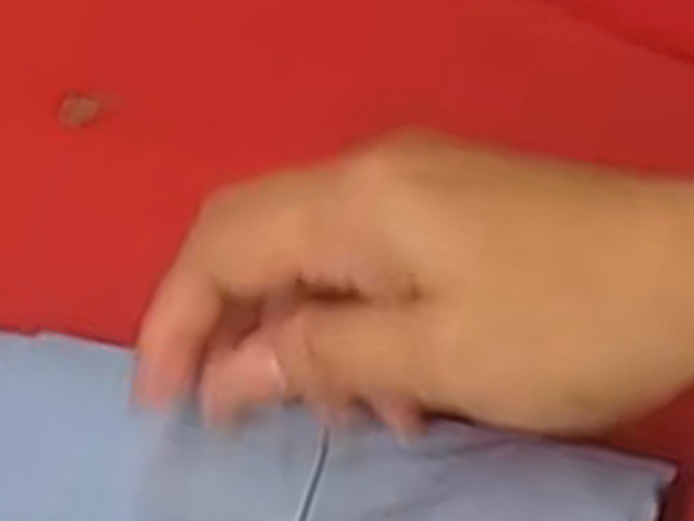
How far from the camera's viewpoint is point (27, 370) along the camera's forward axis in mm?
411

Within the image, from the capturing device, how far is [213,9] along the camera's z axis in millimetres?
509

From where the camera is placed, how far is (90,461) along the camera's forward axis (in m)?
0.397

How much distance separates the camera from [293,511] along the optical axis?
1.255ft

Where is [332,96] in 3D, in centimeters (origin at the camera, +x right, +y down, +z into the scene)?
(-0.4, -5.1, 50.2)

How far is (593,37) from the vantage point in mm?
512

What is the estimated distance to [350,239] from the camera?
33.9 centimetres

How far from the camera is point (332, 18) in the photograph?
51.1 cm

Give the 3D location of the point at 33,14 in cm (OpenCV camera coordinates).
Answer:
(-9.9, -7.8, 50.0)

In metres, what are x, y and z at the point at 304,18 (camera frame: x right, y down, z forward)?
(-0.013, -0.077, 0.511)

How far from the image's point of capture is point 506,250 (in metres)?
0.334

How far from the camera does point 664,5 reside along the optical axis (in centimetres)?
51.8
